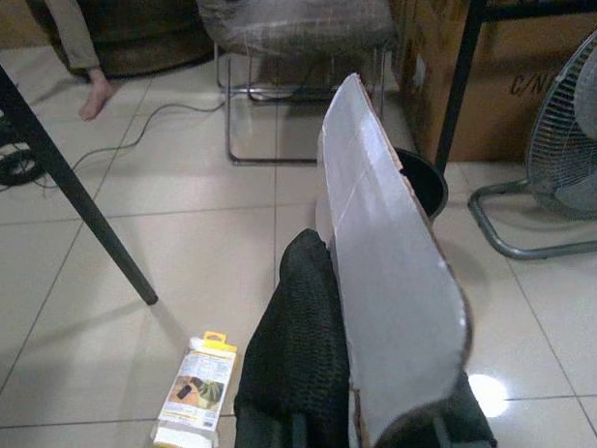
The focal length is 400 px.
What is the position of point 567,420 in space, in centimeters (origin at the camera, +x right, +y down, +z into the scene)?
(51.7, 37.8, 73.0)

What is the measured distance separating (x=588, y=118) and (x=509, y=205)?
1.276 feet

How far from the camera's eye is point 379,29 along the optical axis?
94.0cm

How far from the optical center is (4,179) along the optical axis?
4.334ft

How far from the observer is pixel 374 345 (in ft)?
0.212

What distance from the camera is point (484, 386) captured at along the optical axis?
78.0cm

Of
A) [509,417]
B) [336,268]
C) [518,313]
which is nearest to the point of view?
[336,268]

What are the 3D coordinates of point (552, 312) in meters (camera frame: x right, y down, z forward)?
(0.586, 0.202, 0.873)

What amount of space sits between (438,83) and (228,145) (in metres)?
0.655

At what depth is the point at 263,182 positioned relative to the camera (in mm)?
1231

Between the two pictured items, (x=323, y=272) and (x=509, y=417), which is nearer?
(x=323, y=272)

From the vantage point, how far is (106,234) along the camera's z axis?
753 mm

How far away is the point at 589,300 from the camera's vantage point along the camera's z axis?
0.885 m

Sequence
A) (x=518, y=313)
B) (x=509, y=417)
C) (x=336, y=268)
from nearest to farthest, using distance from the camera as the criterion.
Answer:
(x=336, y=268), (x=509, y=417), (x=518, y=313)

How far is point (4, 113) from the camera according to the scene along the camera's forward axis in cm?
53.3

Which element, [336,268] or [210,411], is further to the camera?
[210,411]

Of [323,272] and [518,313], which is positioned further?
[518,313]

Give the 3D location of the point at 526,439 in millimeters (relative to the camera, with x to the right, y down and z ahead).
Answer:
(430, 406, 715)

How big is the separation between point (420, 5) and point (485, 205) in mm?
640

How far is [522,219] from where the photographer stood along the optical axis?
41.40 inches

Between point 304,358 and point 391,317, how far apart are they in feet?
0.053

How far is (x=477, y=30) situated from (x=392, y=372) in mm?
889

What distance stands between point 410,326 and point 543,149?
2.806 ft
